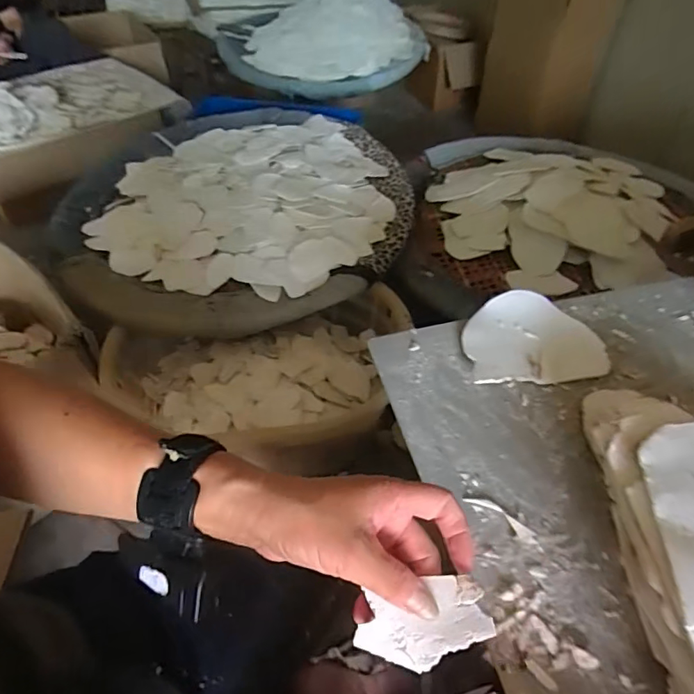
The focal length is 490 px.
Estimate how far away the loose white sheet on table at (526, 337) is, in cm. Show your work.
Endpoints: (460, 345), (605, 345)
Physical span ≈ 16.5 cm
Span in the image = 605 − 460 = 145 px
Distance = focal length × physical span / span in the image = 490 × 16.5 / 145 = 55.8 cm
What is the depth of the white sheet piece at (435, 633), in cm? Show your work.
Endpoints: (353, 645), (490, 617)
Physical span ≈ 7.8 cm
Span in the image = √((490 − 353)² + (645 − 617)²) = 140 px
Distance = focal length × physical span / span in the image = 490 × 7.8 / 140 = 27.3 cm
